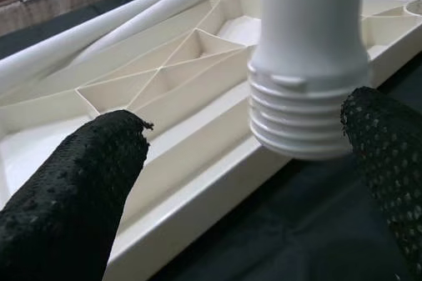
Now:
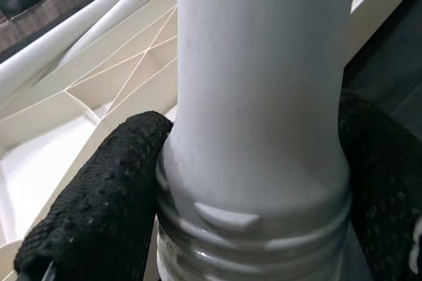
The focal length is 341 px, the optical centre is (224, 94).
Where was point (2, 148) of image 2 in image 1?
[4, 132]
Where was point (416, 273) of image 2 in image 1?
on the gripper
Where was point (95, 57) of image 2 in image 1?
[107, 62]
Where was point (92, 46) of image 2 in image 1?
[107, 51]
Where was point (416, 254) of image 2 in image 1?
on the gripper
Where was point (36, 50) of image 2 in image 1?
[54, 45]
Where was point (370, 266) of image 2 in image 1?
on the gripper
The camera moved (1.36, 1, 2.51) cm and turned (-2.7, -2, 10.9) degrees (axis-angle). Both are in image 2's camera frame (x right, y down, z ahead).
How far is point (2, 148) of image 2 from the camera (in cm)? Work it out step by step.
In image 1: (4, 132)
Lens distortion: small
With the camera's turn undone = (4, 132) rotated by (2.7, 2, -10.9) degrees = (31, 154)
Disparity in x = 31 - 2 = 29 px
Pixels from centre = 31 - 224 = -193 px
Depth = (focal length * move right - pixels from centre * move ahead) / disparity = (341 * 1.36 - (-193) * 2.51) / 29 = (463.76 - (-484.43)) / 29 = 948.19 / 29 = 32.7 cm
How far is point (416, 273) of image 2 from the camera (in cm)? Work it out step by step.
In image 1: it moves with the camera, so can't triangulate
Depth by eye ≈ 6.0 cm
